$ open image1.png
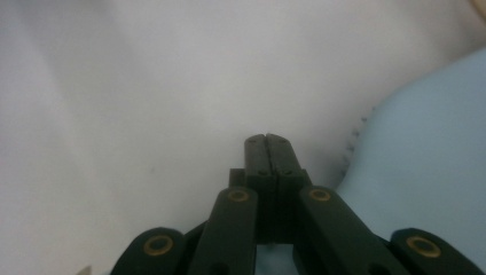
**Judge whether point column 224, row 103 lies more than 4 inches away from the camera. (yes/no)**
Yes

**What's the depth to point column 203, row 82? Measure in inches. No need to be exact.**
About 5 inches.

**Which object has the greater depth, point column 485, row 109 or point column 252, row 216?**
Point column 485, row 109 is deeper.

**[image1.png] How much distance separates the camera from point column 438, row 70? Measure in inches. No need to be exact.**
I'd estimate 5 inches.

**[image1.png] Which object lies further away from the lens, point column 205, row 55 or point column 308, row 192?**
That's point column 205, row 55.

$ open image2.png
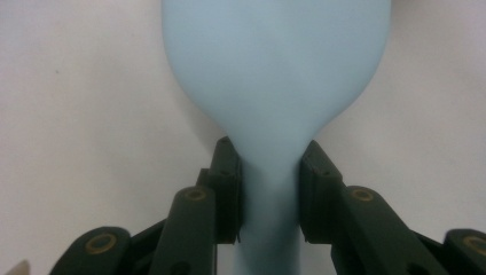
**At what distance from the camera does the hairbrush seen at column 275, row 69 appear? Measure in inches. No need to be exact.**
About 3 inches from the camera.

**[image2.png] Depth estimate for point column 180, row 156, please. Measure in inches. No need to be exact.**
The camera is 5 inches from point column 180, row 156.

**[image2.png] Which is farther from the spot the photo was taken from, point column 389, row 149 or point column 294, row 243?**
Point column 389, row 149 is the more distant one.

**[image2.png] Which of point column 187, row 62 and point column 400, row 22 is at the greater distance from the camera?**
That would be point column 400, row 22.

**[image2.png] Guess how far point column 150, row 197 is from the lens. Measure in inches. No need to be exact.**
Its depth is about 5 inches.

